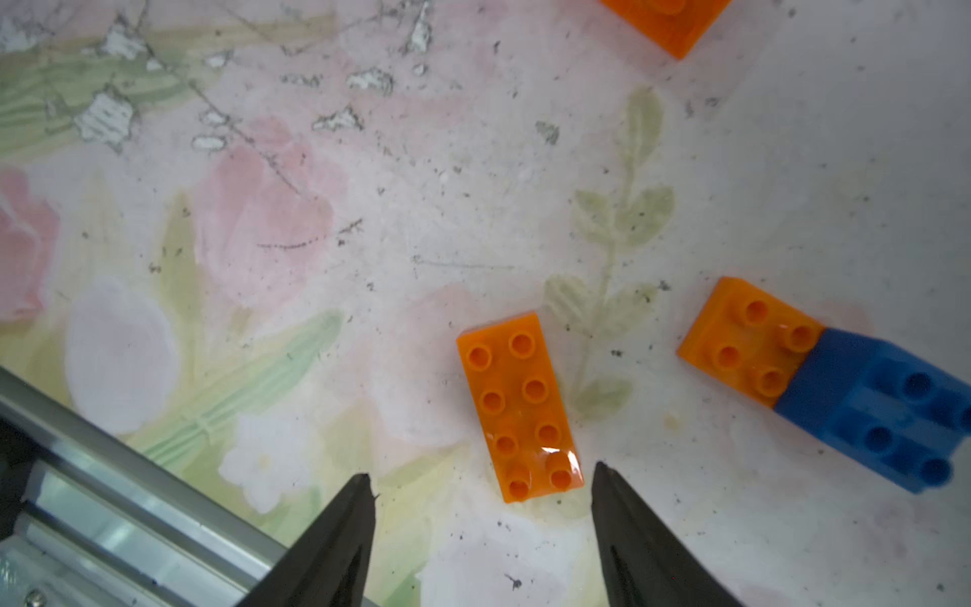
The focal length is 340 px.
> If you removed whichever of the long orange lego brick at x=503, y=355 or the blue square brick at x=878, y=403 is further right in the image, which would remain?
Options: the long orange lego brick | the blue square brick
the long orange lego brick
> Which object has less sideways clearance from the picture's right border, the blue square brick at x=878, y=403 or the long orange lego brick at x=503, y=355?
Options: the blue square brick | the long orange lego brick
the blue square brick
